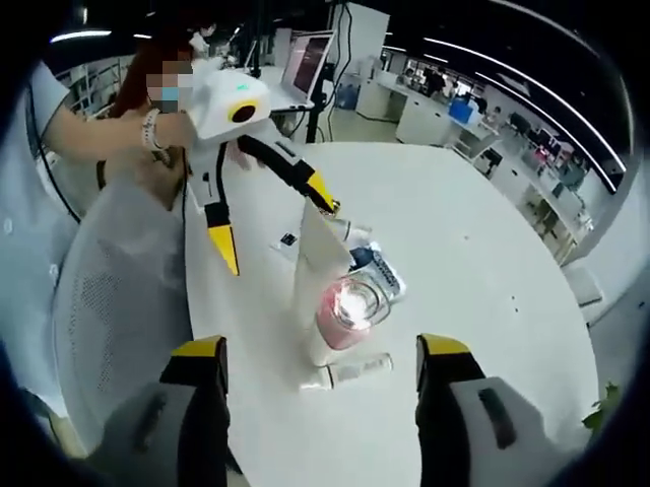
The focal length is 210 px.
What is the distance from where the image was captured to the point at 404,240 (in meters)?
0.41

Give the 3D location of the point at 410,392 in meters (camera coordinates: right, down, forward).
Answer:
(0.121, 0.204, 0.223)

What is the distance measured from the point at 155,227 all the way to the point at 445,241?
1.899ft

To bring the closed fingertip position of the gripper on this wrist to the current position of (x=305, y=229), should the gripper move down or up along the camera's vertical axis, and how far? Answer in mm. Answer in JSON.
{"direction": "up", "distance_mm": 66}

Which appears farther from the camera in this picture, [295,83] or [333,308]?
[295,83]

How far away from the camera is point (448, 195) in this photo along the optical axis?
22.25 inches

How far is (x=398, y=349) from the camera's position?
26.5cm

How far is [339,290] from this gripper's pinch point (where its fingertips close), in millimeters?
27

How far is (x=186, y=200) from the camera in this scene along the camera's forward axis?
0.40 meters

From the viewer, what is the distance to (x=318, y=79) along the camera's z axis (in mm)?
523

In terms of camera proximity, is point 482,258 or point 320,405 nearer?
point 320,405

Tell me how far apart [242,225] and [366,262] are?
0.752 feet

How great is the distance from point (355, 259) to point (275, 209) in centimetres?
18.3

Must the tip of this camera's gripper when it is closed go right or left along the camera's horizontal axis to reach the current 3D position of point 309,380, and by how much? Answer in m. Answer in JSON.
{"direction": "left", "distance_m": 0.028}

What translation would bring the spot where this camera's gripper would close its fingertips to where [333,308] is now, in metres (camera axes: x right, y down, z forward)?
(-0.003, -0.009, 0.019)

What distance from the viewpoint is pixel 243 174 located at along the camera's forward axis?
0.48 meters

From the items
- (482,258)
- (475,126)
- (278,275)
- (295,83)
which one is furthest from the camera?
(475,126)

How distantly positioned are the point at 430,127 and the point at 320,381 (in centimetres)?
286.8

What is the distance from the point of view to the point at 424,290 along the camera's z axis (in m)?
0.34

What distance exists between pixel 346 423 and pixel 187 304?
276 millimetres

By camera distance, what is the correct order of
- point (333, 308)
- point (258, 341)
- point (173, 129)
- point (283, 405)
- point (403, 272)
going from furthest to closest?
1. point (403, 272)
2. point (258, 341)
3. point (283, 405)
4. point (173, 129)
5. point (333, 308)

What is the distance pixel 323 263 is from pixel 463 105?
3041 millimetres

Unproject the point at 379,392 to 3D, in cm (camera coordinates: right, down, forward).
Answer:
(7.4, 19.4, 22.3)

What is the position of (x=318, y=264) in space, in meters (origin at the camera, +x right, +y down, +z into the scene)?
(-0.003, 0.015, 0.155)

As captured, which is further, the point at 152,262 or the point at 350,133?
the point at 350,133

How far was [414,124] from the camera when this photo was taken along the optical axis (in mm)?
2340

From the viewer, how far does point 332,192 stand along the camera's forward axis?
47.2cm
